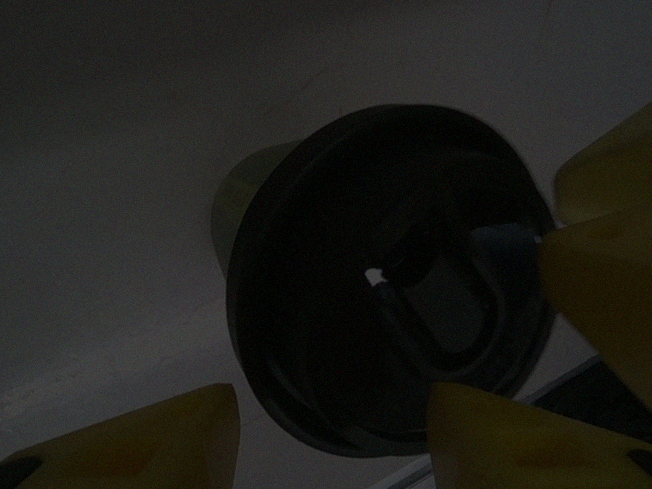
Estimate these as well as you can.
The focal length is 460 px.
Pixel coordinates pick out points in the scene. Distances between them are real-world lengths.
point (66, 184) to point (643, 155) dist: 7 in
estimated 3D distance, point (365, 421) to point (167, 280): 5 in
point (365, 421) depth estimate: 4 in
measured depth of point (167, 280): 8 in
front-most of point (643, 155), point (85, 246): point (643, 155)
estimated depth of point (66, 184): 7 in
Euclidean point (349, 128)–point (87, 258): 5 in
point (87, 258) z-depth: 7 in
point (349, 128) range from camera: 4 in
